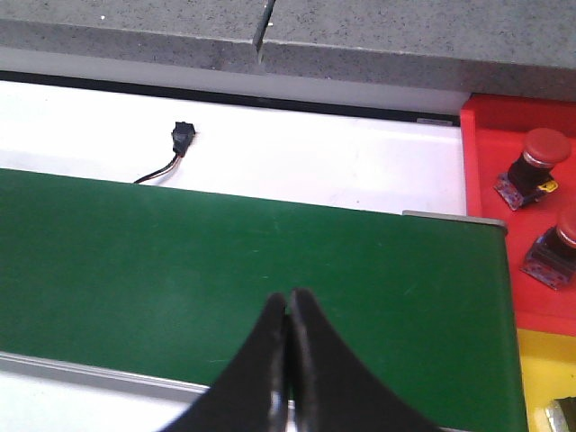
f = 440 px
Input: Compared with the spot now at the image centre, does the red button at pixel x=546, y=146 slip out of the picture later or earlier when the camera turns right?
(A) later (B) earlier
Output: A
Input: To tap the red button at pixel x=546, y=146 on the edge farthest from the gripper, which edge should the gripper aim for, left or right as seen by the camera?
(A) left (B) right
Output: B
